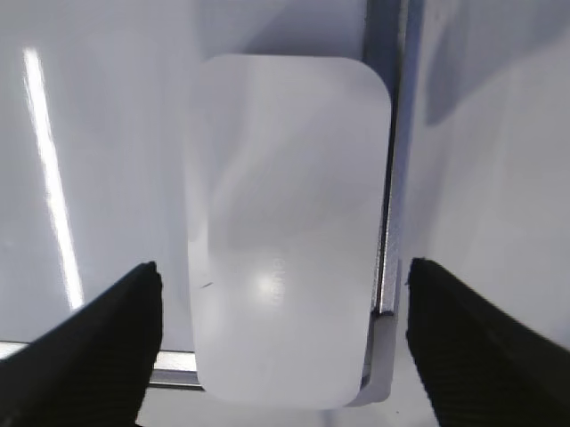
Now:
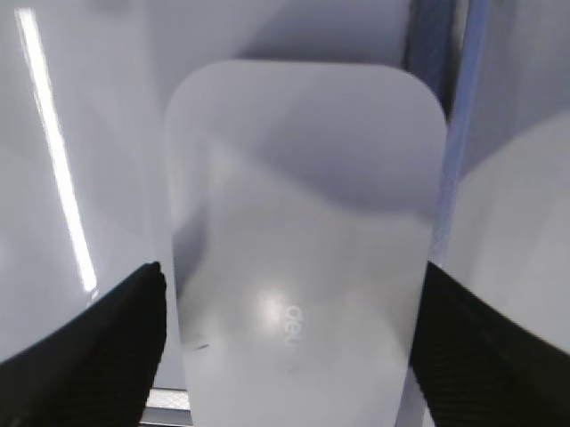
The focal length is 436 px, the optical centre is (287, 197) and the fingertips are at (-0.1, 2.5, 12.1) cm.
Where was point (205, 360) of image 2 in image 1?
[209, 300]
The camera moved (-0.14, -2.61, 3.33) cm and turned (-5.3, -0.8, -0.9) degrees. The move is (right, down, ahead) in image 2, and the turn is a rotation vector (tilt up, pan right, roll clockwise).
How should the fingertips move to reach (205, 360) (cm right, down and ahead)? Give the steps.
In image 1: (209, 300)
Lens distortion: small
Without the rotation = (209, 300) rotated by (5.3, 0.8, 0.9) degrees = (215, 257)
Shift in y = 257 - 360 = -103 px
Pixels from centre = 257 - 197 = 60 px
Depth = (focal length × move down - pixels from centre × move ahead) / shift = (436 × (-2.61) - 60 × 3.33) / (-103) = (-1137.96 - 199.8) / (-103) = -1337.76 / (-103) = 13.0 cm
Right of the camera = (x - centre x) × depth / focal length = (205 - 287) × 13.0 / 436 = -2.4 cm
Down from the camera = (y - centre y) × depth / focal length = (360 - 197) × 13.0 / 436 = 4.9 cm
From the fingertips = (right, down, depth) - fingertips = (-2.4, 4.9, 13.0) - (-0.1, 2.5, 12.1) = (-2.3, 2.4, 0.9) cm
Is that point where the fingertips would close? no
